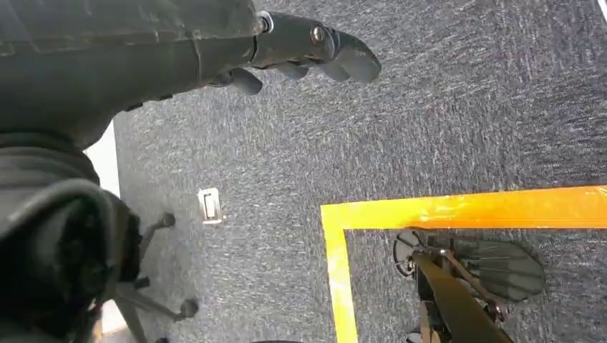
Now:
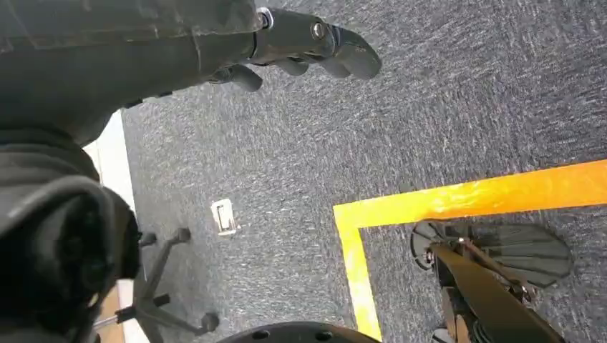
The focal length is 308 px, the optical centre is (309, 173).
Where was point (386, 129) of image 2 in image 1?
[379, 135]
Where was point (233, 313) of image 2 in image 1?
[213, 301]
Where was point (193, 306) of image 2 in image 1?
[173, 291]
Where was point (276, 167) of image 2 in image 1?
[267, 161]
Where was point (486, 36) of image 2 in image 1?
[485, 54]
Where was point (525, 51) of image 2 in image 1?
[521, 72]
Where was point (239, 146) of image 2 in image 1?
[230, 137]
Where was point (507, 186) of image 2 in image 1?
[491, 203]
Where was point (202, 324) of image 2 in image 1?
[181, 310]
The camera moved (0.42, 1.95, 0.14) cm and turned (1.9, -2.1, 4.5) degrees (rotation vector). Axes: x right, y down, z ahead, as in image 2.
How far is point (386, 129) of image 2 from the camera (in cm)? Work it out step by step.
In image 1: (379, 135)
Lens distortion: small
With the camera's turn undone = (379, 135) rotated by (-1.9, 2.1, -4.5) degrees = (388, 139)
Disparity in y = 139 - 129 = 10 px
Pixels from centre = 139 - 173 = -34 px
Depth = (focal length × move down - pixels from centre × move ahead) / disparity = (308 × 1.95 - (-34) × 0.14) / 10 = (600.6 - (-4.76)) / 10 = 605.36 / 10 = 60.5 cm
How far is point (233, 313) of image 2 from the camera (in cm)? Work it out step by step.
In image 1: (213, 301)
Lens distortion: small
With the camera's turn undone = (213, 301) rotated by (-1.9, 2.1, -4.5) degrees = (235, 319)
Disparity in y = 319 - 313 = 6 px, too small to triangulate
Depth ≈ 100.5 cm
